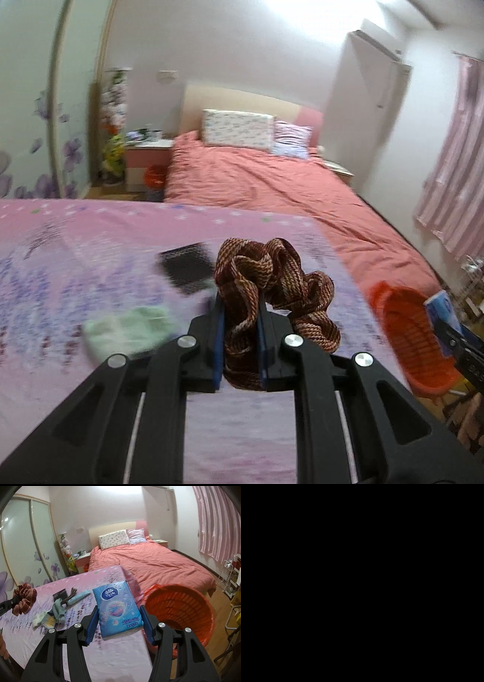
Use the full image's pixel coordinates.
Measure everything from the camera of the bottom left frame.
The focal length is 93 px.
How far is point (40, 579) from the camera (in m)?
1.16
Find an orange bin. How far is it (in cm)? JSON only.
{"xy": [180, 606], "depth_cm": 35.3}
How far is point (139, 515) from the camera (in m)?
1.88
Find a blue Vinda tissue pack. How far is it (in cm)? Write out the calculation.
Position in the image: (117, 605)
Edges: (98, 614), (136, 605)
Apparent size = sqrt((136 - 98)^2 + (614 - 605)^2) = 39 px
Physical size: about 4.6 cm
Distance = focal length * physical size / apparent size = 93 * 4.6 / 39 = 11.0 cm
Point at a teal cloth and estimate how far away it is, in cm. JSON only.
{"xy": [58, 609], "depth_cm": 25.3}
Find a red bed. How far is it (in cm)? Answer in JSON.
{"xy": [150, 561], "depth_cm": 113.1}
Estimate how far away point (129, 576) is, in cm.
56.2
